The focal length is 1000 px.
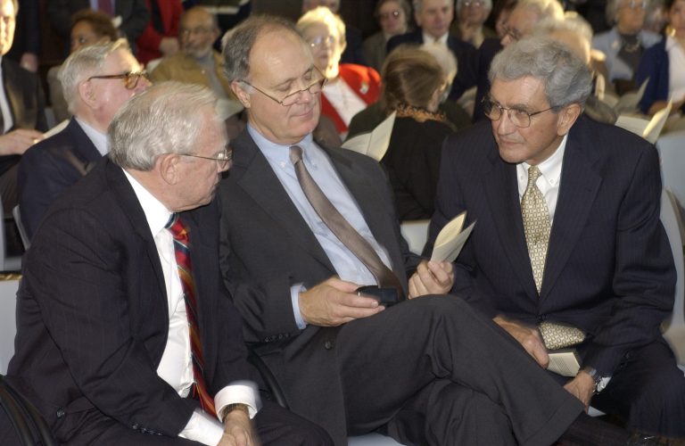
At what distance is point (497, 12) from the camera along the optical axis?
841 cm

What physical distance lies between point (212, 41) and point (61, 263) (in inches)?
188

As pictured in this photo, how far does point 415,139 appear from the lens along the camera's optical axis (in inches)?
183

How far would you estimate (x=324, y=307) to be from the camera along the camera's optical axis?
2.95m

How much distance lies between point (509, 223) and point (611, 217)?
325mm

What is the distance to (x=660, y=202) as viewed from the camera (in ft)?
10.9

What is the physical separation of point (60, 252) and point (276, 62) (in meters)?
1.10

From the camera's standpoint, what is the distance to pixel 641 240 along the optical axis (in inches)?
126

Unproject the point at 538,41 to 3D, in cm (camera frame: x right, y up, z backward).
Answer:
(63, 59, -324)

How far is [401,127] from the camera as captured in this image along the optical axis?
4727 mm

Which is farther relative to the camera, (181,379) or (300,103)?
(300,103)

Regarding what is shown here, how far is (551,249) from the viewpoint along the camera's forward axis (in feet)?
10.7

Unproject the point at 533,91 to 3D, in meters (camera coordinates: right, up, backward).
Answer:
(0.61, 0.42, -3.18)

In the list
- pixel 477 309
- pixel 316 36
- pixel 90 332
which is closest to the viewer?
pixel 90 332

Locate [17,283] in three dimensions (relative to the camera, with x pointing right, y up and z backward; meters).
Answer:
(-0.94, -0.17, -2.91)

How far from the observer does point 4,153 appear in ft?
16.0

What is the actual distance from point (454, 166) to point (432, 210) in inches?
46.1

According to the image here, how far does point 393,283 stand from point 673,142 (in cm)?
196

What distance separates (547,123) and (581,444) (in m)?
1.02

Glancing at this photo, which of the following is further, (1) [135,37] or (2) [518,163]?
(1) [135,37]

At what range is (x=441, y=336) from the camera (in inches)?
109

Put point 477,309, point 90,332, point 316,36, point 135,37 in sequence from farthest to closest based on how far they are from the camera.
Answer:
1. point 135,37
2. point 316,36
3. point 477,309
4. point 90,332

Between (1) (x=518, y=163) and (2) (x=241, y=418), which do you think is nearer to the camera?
(2) (x=241, y=418)
